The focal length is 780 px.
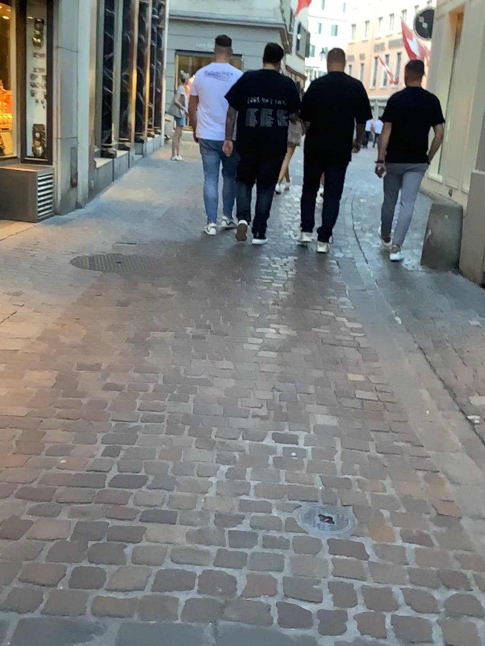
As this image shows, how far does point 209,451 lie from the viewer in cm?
290

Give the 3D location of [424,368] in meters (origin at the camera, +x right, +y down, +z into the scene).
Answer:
(0.93, 0.23, 3.97)

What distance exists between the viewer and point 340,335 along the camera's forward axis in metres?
4.43

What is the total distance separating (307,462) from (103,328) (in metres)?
1.83

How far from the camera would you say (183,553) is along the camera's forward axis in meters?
2.24

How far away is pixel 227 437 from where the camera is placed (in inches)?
119

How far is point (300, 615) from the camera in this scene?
2008mm

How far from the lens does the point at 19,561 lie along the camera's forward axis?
2.17 meters

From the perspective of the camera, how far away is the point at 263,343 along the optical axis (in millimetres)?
4192

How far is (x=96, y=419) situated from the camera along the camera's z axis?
10.2ft

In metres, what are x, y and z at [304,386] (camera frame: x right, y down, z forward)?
(0.29, 0.29, 3.59)

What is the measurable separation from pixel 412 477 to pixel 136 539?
1074 mm

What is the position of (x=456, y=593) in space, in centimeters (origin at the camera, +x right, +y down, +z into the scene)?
(60, 75, 216)

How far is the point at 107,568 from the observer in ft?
7.05
